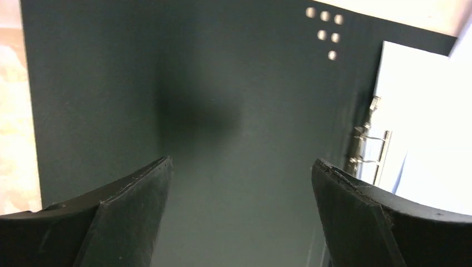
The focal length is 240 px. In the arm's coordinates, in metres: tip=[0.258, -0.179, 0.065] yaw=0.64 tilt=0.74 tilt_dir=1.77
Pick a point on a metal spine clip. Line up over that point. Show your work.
Metal spine clip: at (356, 161)
Going straight down, the gripper lands at: (217, 144)
Error right in the image ≈ 0.152 m
Error up in the image ≈ -0.032 m
Image right, in the arm's axes = (cos(yaw), sin(yaw)) = (cos(0.64), sin(0.64)) = (0.802, 0.597)
Image up, in the arm's axes = (-sin(yaw), cos(yaw)) = (-0.597, 0.802)
Move = error right × image right + error up × image up = 0.152 × (0.802, 0.597) + (-0.032) × (-0.597, 0.802) = (0.141, 0.065) m
Target = tip + move = (0.258, -0.179) + (0.141, 0.065) = (0.399, -0.114) m
Distance to move = √(0.141² + 0.065²) = 0.155 m
Already lined up (within 0.02 m)? 0.155 ≥ 0.02, so no
